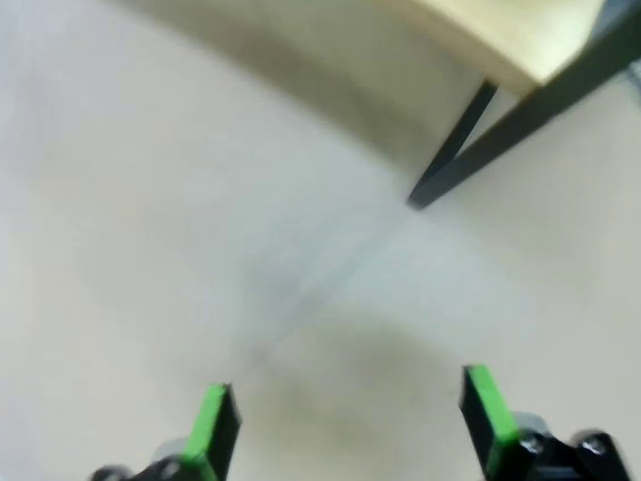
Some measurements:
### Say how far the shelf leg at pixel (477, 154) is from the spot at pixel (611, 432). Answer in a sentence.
Between the shelf leg at pixel (477, 154) and the spot at pixel (611, 432), the distance is 0.267m.

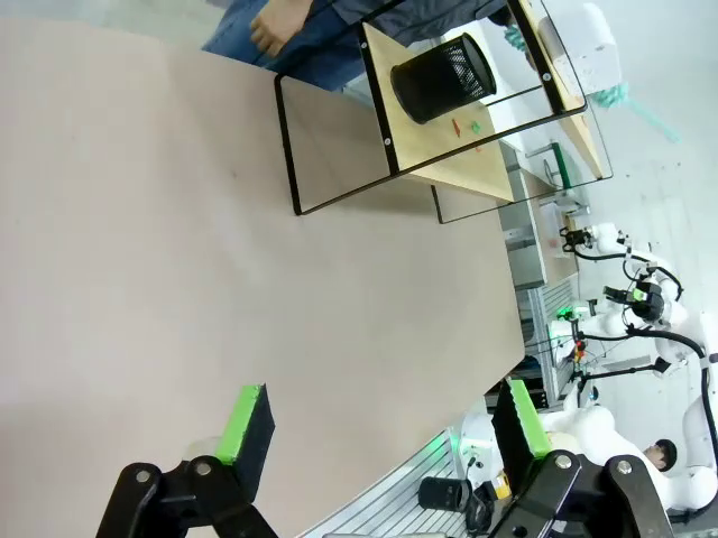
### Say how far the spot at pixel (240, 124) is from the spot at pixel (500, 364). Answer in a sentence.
Between the spot at pixel (240, 124) and the spot at pixel (500, 364), the distance is 0.802m.

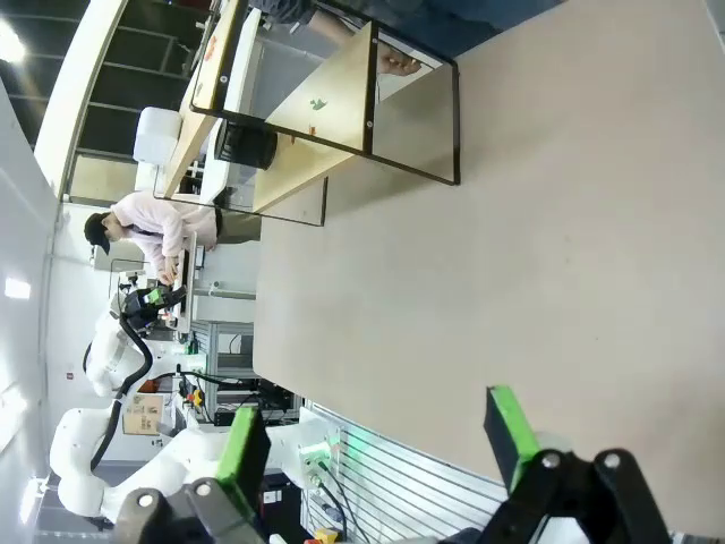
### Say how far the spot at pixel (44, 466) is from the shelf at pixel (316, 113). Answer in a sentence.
Between the spot at pixel (44, 466) and the shelf at pixel (316, 113), the distance is 6.239m.

